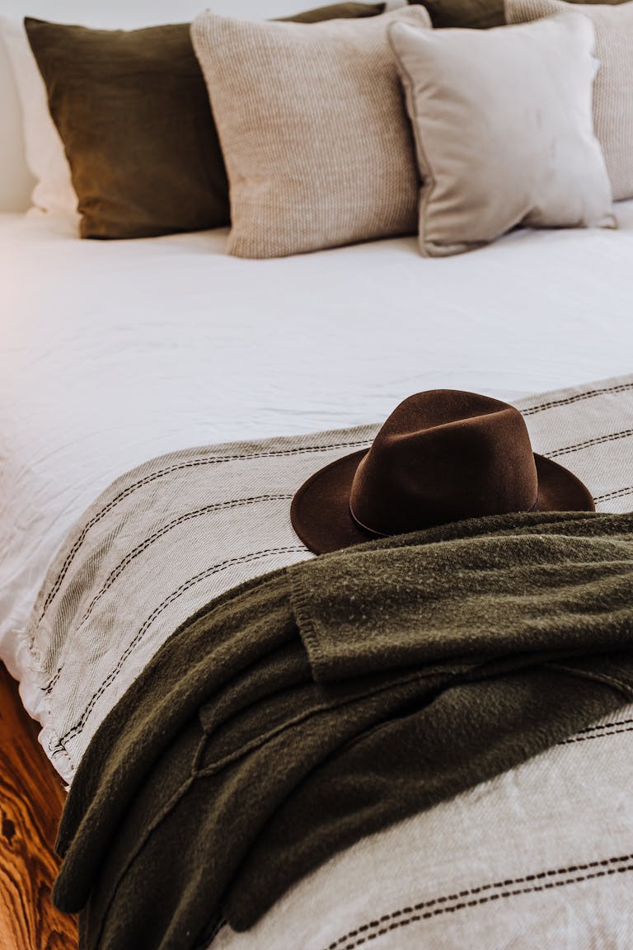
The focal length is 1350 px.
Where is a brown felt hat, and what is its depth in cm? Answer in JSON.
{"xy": [433, 475], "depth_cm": 155.5}
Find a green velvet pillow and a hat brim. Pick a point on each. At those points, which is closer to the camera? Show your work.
Green velvet pillow: at (138, 125), depth: about 262.2 cm
Hat brim: at (344, 532), depth: about 162.4 cm
Comparison: 162.4 < 262.2
Closer: hat brim
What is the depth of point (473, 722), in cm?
133.5
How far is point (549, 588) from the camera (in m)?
1.462
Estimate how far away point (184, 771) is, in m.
1.395
